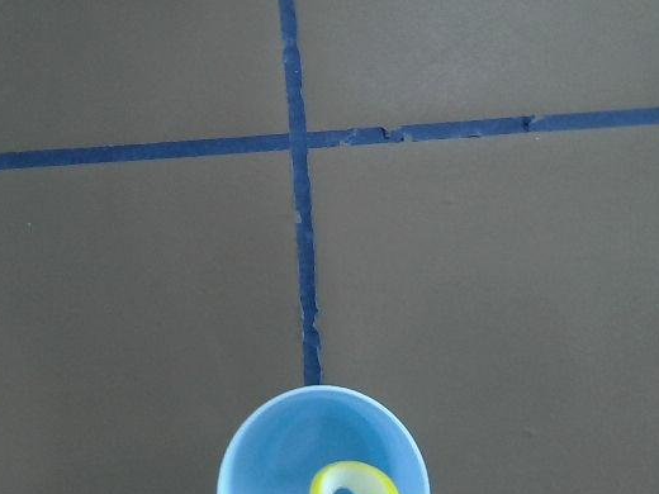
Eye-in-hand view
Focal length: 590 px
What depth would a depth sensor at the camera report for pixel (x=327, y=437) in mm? About 281mm
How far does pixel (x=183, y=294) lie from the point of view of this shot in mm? About 309mm
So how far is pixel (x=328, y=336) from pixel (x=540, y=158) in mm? About 152mm
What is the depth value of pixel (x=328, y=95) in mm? About 334mm
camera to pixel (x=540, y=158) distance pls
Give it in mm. About 327mm
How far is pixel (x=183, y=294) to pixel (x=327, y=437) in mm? About 106mm
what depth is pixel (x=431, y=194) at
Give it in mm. About 322mm
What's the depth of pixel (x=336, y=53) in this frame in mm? About 339mm
